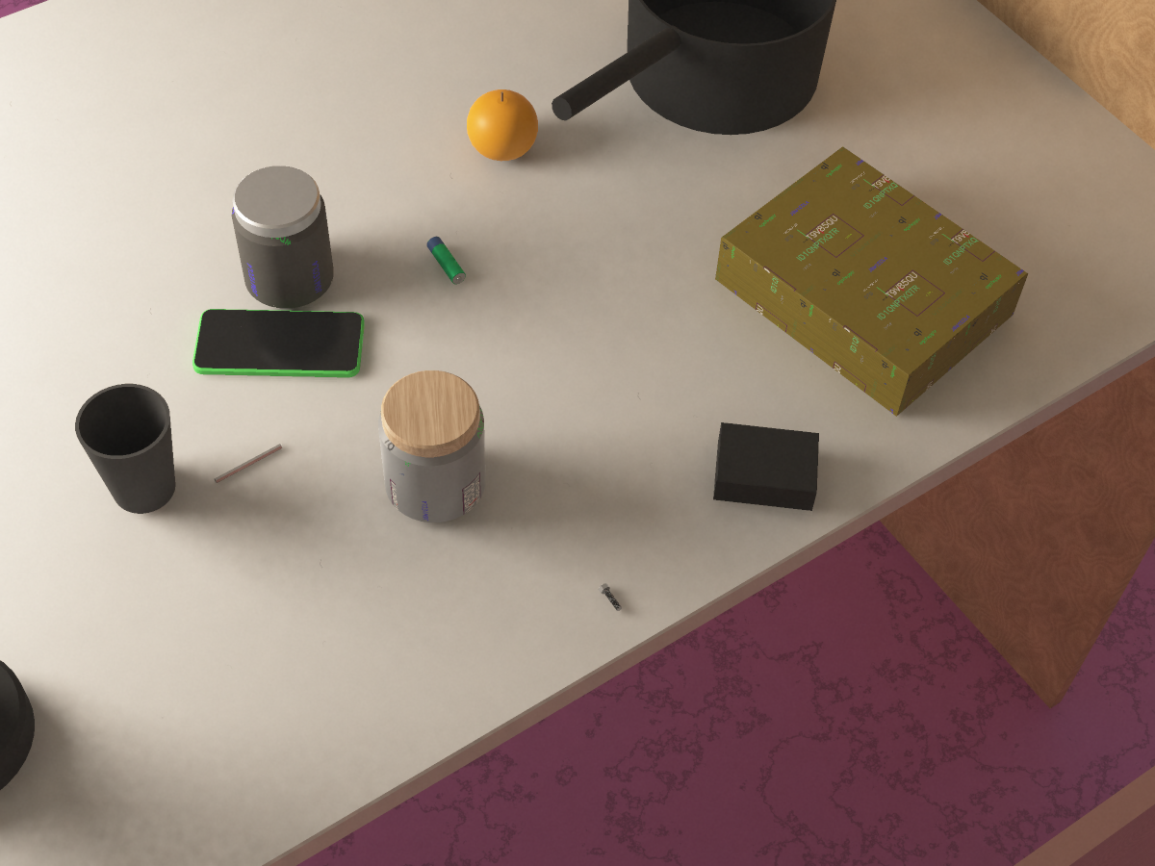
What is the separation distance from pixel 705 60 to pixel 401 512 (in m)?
0.526

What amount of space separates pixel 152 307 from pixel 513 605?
44.2cm

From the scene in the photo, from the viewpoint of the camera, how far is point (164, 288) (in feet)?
4.966

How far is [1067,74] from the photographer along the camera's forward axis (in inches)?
67.25

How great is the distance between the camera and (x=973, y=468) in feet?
7.171

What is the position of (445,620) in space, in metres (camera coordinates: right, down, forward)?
(-0.104, 0.146, 1.324)

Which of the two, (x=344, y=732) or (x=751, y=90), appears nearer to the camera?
(x=344, y=732)

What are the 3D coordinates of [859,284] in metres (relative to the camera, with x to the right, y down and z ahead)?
(0.243, -0.128, 1.463)

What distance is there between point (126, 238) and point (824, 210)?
0.634 metres

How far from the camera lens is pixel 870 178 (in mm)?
1538

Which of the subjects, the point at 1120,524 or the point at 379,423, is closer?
the point at 379,423

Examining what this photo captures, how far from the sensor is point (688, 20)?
68.38 inches

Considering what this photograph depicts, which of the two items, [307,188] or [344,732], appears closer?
[344,732]

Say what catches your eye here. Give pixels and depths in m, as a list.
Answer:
- cup (125, 433): 1.369 m
- box (766, 467): 1.383 m

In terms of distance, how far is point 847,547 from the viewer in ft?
7.989

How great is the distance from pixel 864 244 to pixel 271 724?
0.655 meters

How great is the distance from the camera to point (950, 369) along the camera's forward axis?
1.483 metres

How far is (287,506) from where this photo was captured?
54.40 inches
